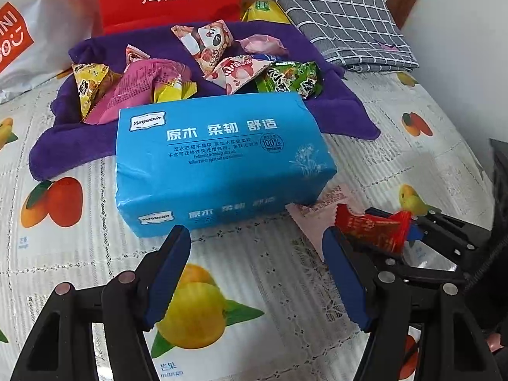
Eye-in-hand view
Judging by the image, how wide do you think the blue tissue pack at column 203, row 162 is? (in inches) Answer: 3.8 in, roughly.
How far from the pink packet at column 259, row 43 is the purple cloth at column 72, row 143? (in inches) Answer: About 10.4 in apart.
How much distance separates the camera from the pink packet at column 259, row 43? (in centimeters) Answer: It's roughly 30.0 cm from the lens.
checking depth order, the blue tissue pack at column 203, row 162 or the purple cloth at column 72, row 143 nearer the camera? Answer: That's the blue tissue pack.
